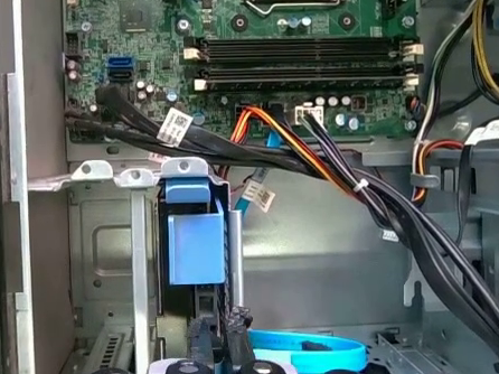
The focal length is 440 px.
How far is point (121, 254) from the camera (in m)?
0.320
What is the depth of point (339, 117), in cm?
30.1
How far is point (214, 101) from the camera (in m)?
0.304
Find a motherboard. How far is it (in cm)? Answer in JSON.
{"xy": [216, 2], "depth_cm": 30.5}
